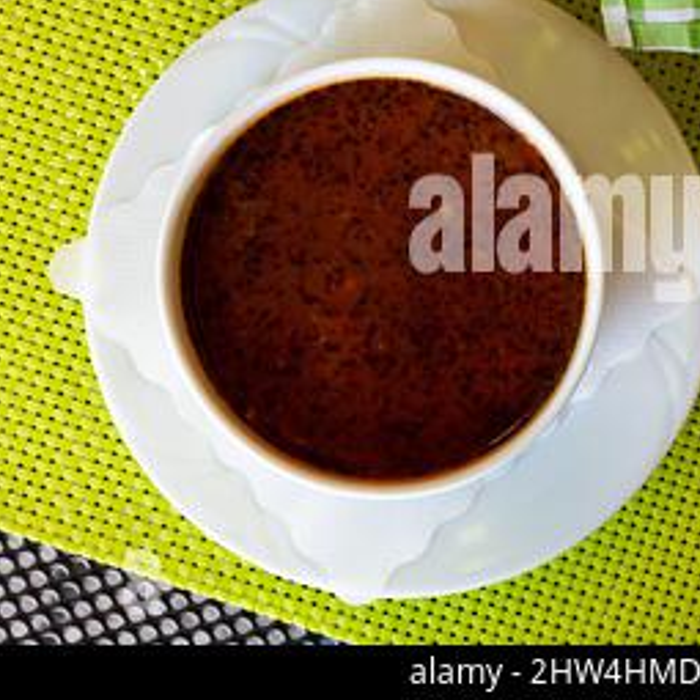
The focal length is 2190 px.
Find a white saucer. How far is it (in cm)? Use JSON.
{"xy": [531, 481], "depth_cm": 65.0}
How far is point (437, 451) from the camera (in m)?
0.624
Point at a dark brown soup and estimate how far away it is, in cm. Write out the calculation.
Pixel: (360, 289)
Endpoints: (270, 116), (465, 462)
Apparent size = √((465 − 270)² + (462 − 116)²) = 397 px
True size ≈ 11.2 cm
Distance from the camera = focal length × true size / apparent size = 2190 × 11.2 / 397 = 61.8 cm
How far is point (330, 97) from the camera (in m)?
0.614
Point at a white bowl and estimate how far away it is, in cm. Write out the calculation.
Pixel: (267, 108)
Endpoints: (163, 278), (602, 256)
Apparent size = √((602 − 163)² + (278 − 256)²) = 440 px
True size ≈ 12.2 cm
Distance from the camera = focal length × true size / apparent size = 2190 × 12.2 / 440 = 60.7 cm
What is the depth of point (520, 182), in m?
0.616
